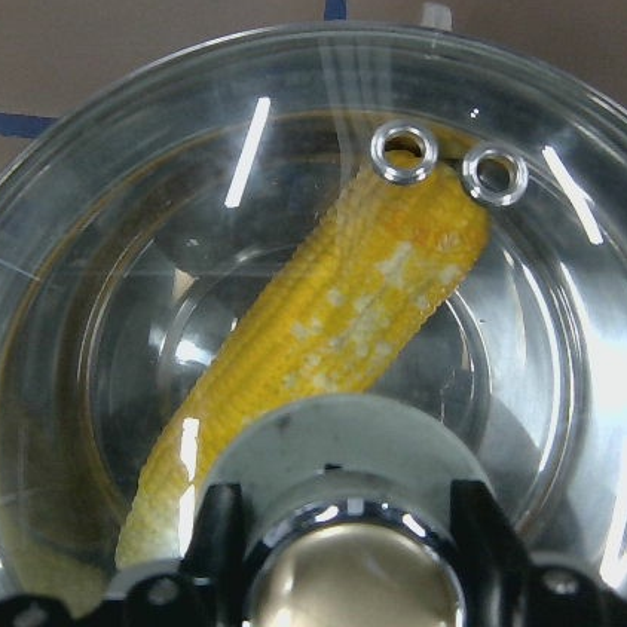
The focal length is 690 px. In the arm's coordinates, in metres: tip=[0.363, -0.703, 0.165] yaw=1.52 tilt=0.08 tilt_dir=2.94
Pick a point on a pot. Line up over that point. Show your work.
Pot: pixel (592, 360)
Going straight down, the gripper lands at: (343, 519)
Error right in the image ≈ 0.097 m
Error up in the image ≈ 0.021 m
Image right, in the arm's axes = (cos(yaw), sin(yaw)) = (cos(1.52), sin(1.52)) = (0.051, 0.999)
Image up, in the arm's axes = (-sin(yaw), cos(yaw)) = (-0.999, 0.051)
Move = error right · image right + error up · image up = 0.097 · (0.051, 0.999) + 0.021 · (-0.999, 0.051) = (-0.016, 0.098) m
Target = tip + move = (0.363, -0.703) + (-0.016, 0.098) = (0.347, -0.605) m
Distance to move = √((-0.016)² + 0.098²) = 0.099 m
Lined up before the move (within 0.02 m)? 0.099 ≥ 0.02, so no
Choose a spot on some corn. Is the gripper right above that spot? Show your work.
Corn: pixel (390, 251)
Going straight down, the gripper lands at: (343, 519)
Error right in the image ≈ 0.021 m
Error up in the image ≈ 0.062 m
Image right, in the arm's axes = (cos(yaw), sin(yaw)) = (cos(1.52), sin(1.52)) = (0.051, 0.999)
Image up, in the arm's axes = (-sin(yaw), cos(yaw)) = (-0.999, 0.051)
Move = error right · image right + error up · image up = 0.021 · (0.051, 0.999) + 0.062 · (-0.999, 0.051) = (-0.061, 0.024) m
Target = tip + move = (0.363, -0.703) + (-0.061, 0.024) = (0.302, -0.679) m
Distance to move = √((-0.061)² + 0.024²) = 0.066 m
Lined up (within 0.02 m)? 0.066 ≥ 0.02, so no
